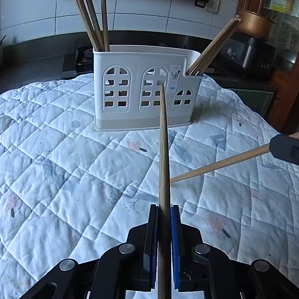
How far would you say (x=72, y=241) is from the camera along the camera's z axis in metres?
0.185

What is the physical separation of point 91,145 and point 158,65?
167mm

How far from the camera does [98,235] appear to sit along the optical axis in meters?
0.196

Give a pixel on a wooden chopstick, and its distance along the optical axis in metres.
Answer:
(165,160), 0.156 metres

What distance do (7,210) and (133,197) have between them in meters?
0.178

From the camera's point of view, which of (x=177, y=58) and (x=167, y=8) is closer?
(x=177, y=58)

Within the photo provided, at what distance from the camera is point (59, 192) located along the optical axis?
23.3 cm

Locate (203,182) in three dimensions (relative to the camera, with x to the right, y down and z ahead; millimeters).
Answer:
(78, 47, 273)

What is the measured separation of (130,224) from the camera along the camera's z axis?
0.692ft

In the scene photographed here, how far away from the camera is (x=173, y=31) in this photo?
1064 millimetres

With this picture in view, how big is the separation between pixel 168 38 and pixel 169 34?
1.02 inches

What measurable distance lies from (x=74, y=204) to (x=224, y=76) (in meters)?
0.877

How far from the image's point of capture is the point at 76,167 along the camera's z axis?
27.2 cm

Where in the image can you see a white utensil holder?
(147, 91)

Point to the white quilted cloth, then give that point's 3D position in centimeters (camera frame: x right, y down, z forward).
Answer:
(53, 163), at (-14.8, 1.9, 27.2)

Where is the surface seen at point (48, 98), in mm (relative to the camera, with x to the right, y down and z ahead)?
(-261, -132, 437)

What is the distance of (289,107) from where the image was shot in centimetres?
91.6

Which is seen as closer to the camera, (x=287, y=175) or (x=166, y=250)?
(x=166, y=250)

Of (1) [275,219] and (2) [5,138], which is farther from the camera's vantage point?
(2) [5,138]

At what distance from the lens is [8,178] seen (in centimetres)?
23.7
